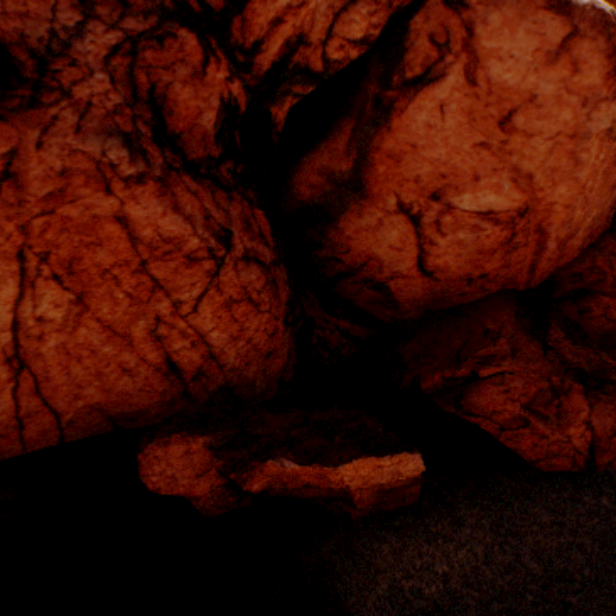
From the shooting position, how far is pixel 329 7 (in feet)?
47.1

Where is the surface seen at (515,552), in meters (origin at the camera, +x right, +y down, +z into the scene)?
(4.81, 5.67, 11.91)

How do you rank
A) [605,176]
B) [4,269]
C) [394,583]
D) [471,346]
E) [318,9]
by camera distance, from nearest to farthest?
[394,583] < [4,269] < [318,9] < [471,346] < [605,176]

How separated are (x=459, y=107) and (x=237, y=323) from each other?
30.2ft

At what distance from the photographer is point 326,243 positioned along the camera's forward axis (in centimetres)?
1764

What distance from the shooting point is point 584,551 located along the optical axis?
1207cm

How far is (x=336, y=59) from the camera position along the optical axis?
583 inches

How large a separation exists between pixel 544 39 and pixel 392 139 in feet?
17.4

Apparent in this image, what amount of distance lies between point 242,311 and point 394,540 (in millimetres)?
6689

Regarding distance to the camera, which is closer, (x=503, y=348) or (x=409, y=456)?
(x=409, y=456)

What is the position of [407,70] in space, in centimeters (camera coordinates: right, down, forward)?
(297, -689, 1594)

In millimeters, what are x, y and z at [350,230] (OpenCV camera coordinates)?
(1414, -2435, 17362)

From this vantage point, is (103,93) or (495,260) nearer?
(103,93)

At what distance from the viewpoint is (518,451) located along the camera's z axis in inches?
547

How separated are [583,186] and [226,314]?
11921 mm

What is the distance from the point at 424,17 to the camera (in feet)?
51.1

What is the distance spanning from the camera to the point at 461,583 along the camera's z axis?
11296 millimetres

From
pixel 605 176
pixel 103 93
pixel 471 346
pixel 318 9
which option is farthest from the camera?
pixel 605 176

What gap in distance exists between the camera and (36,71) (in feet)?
42.0

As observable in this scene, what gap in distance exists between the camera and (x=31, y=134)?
12.1 metres

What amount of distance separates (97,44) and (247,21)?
3659 millimetres

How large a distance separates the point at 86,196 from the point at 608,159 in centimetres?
1548
